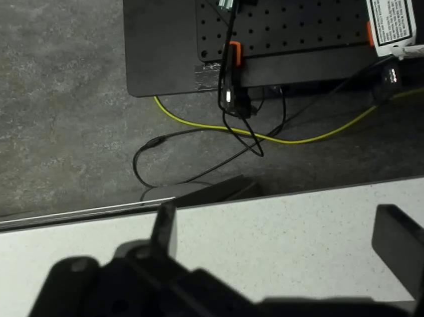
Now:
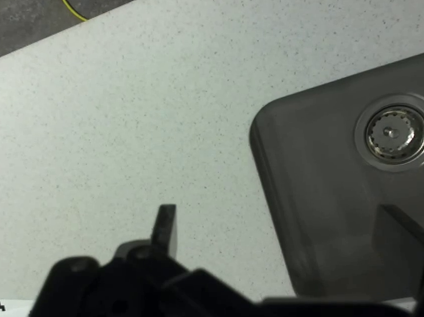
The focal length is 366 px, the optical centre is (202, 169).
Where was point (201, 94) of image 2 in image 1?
[295, 284]
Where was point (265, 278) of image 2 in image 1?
out of view
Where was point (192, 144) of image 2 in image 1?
out of view
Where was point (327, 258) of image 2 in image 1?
out of view
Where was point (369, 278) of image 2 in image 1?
out of view
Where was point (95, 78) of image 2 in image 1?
[209, 250]
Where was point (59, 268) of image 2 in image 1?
on the gripper
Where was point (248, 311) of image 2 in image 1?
on the gripper
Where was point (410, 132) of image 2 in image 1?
out of view
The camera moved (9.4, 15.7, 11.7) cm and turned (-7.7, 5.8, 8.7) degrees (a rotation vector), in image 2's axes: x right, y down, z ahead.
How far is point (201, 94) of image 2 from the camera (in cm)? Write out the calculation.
Same point in image 1: (295, 284)
Lens distortion: small
With the camera's turn undone = (295, 284) rotated by (7.7, -5.8, -8.7) degrees = (266, 218)
Disparity in y = 218 - 94 = 124 px
Pixels from centre = 218 - 169 = 49 px
Depth = (focal length × move down - pixels from centre × move ahead) / disparity = (366 × 15.7 - 49 × 11.7) / 124 = (5746.2 - 573.3) / 124 = 5172.9 / 124 = 41.7 cm
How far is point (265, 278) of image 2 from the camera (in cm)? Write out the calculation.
Same point in image 1: out of view, so can't triangulate
Estimated depth ≈ 44.9 cm
